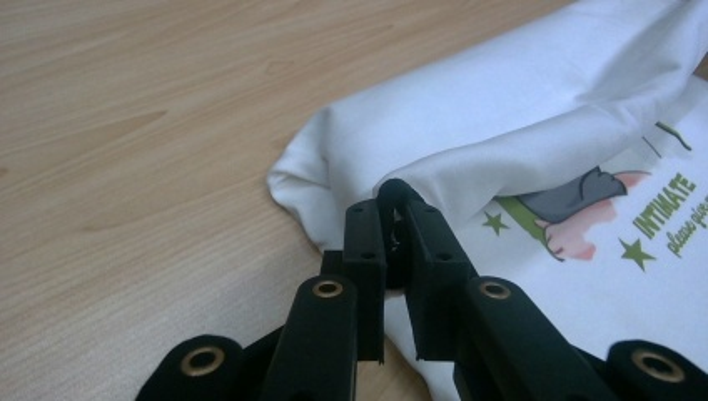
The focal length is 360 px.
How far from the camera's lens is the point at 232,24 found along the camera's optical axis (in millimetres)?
252

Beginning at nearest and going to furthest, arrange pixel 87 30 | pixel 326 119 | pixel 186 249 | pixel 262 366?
1. pixel 262 366
2. pixel 186 249
3. pixel 326 119
4. pixel 87 30

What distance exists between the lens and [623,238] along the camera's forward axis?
176mm

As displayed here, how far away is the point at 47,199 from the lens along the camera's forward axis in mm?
156

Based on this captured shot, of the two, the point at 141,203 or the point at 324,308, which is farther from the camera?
the point at 141,203

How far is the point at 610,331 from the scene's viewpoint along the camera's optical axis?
0.483 ft

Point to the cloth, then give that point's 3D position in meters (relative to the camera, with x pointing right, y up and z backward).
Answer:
(501, 107), at (0.077, 0.048, -0.187)

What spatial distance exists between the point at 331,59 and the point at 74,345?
0.20 metres

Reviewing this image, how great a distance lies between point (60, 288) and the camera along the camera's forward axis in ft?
0.44

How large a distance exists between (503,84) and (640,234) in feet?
0.34

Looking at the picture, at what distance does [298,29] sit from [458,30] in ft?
0.41

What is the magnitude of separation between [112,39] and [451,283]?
25.8cm

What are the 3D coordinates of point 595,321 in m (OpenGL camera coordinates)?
(0.100, -0.050, -0.149)

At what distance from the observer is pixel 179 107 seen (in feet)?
0.65

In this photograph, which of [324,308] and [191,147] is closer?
[324,308]

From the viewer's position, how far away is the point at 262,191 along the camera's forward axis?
6.77 inches

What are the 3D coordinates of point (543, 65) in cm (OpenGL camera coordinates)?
(11.4, 8.2, -21.8)

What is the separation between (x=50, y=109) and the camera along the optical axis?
18.6 centimetres
